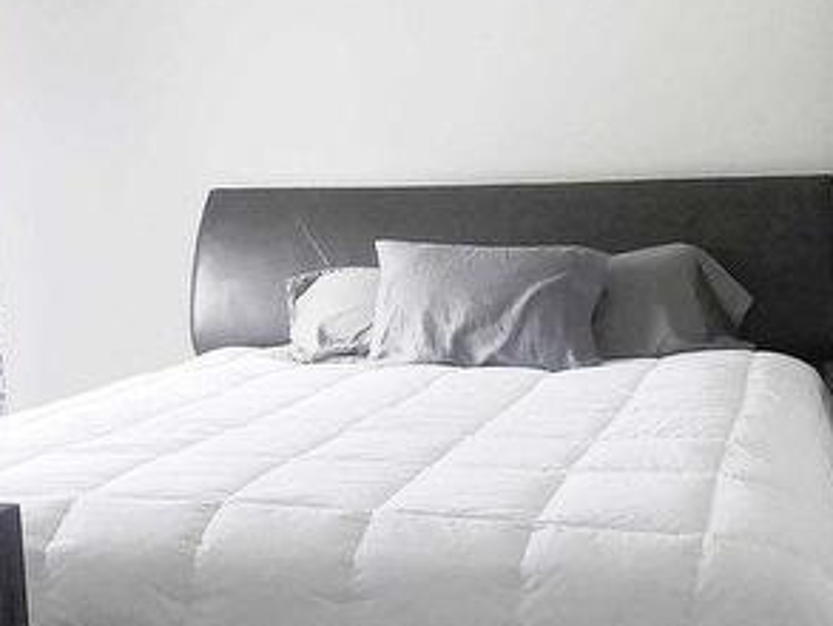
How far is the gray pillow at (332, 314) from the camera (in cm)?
352.1
